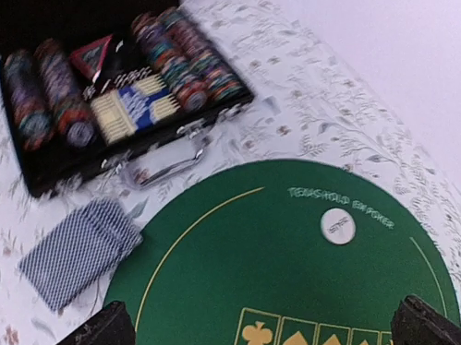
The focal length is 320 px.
If someone accidentally deleted half the image and the part of the floral cloth at (314, 111) vanished, which half went, right or left?

Right.

If this photo were flipped left-to-right, on which side would the floral cloth at (314, 111) appear, left or right?

Left.

